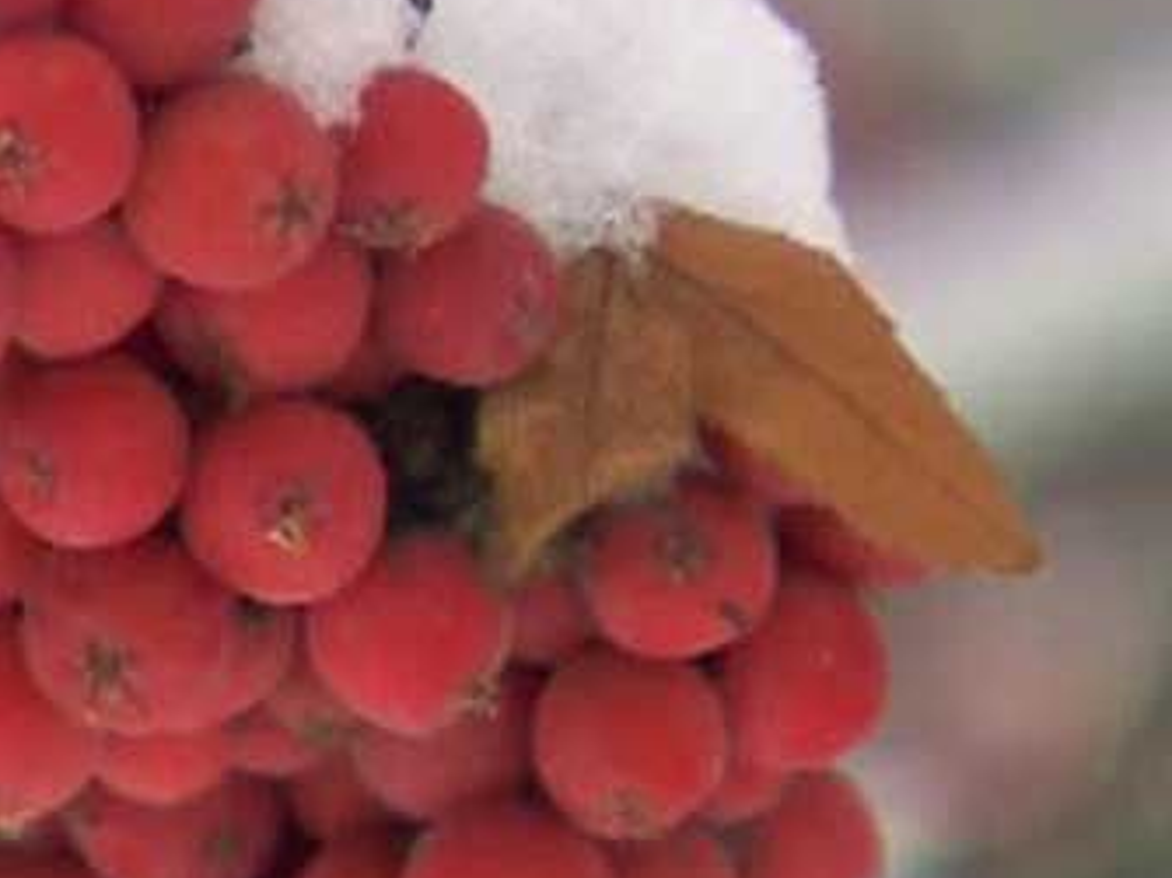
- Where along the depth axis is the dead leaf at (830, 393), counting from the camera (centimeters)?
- 28.0 cm
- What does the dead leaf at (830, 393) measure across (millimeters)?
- 7 mm
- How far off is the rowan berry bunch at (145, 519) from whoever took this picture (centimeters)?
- 27.4 cm
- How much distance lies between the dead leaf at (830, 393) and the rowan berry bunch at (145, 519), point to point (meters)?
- 0.029 m
